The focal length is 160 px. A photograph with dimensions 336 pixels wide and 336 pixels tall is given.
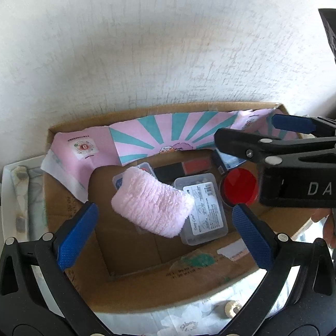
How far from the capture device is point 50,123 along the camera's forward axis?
0.13 m

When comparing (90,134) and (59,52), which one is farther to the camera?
(90,134)

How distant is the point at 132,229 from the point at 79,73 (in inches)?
7.33

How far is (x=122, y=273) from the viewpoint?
170 millimetres

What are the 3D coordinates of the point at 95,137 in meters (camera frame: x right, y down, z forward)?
(-0.077, -0.032, 0.155)

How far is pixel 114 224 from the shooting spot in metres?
0.19

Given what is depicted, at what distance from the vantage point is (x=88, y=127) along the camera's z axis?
0.14 m

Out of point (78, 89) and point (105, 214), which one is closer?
point (78, 89)

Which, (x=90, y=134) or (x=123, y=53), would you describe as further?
(x=90, y=134)

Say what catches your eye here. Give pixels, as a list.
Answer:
- clear plastic case (201, 209)
- cardboard box (166, 292)

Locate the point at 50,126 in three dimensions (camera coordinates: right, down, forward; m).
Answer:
(-0.126, -0.044, 0.133)

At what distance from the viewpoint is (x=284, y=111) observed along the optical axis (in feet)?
0.63

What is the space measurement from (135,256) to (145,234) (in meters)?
0.03

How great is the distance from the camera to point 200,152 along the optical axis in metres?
0.24

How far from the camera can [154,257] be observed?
0.608 ft

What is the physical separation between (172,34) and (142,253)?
0.24 m

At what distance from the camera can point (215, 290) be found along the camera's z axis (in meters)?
0.10

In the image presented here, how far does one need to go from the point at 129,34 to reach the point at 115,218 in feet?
0.66
